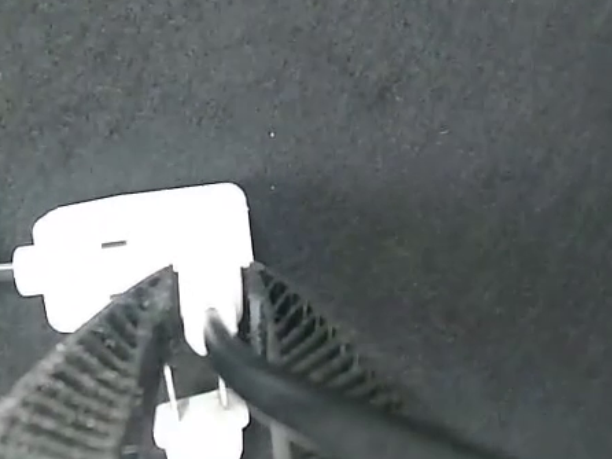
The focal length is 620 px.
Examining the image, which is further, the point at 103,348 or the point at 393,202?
the point at 393,202

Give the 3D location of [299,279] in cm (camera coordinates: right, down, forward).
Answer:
(-0.2, 1.3, 16.4)

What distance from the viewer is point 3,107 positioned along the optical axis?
14.8 cm

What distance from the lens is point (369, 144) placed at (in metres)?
0.160

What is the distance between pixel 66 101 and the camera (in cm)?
15.0

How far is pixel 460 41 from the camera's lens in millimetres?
158

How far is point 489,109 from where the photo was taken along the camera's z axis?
16.1 centimetres

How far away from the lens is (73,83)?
0.489 ft

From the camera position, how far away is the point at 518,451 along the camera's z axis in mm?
178

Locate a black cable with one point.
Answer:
(365, 432)

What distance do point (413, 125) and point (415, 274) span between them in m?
0.038

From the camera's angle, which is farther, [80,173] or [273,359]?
[80,173]

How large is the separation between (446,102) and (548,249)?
0.047m

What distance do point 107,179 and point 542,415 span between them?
0.131 m

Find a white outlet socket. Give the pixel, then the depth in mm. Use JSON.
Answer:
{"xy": [137, 242], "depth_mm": 134}

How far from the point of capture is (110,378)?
95mm

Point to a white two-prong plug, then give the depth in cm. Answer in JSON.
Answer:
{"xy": [217, 307], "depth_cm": 12.5}

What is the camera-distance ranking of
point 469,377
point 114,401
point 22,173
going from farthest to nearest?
point 469,377
point 22,173
point 114,401

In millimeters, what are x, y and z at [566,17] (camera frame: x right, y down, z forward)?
(64, -53, 159)

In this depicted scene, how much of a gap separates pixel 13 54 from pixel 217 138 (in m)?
0.054
